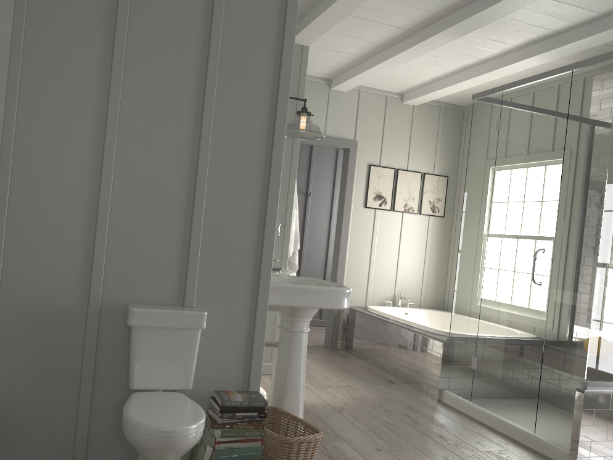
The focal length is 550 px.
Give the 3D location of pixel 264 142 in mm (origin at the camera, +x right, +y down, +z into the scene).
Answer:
(-194, -403, 2499)

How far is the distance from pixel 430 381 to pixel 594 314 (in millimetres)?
1515

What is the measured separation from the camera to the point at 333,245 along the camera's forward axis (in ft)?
23.5

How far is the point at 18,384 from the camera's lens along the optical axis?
212 centimetres

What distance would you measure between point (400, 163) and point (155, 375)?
171 inches

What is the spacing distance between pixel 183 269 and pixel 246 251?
0.30m

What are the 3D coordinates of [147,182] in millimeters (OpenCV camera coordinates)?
(-685, -203, 2302)

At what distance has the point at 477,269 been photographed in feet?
13.3

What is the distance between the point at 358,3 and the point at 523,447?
297 cm

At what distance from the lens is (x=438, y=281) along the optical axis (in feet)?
20.5

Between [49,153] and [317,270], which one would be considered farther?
[317,270]

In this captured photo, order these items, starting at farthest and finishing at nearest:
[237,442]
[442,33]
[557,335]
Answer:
[442,33], [557,335], [237,442]

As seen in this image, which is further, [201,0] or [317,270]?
[317,270]

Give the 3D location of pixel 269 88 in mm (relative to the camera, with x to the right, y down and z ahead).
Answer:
(-169, -648, 2502)

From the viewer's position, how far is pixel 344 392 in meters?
4.15

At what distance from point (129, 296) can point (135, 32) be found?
112cm

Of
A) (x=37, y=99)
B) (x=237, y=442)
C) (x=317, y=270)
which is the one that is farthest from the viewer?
(x=317, y=270)

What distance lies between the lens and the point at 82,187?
2201 mm

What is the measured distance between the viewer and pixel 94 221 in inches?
87.5

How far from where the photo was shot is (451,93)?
548cm

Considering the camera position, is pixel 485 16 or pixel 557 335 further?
pixel 485 16

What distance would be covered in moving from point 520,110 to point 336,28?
1.51 m

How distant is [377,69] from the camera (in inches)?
193
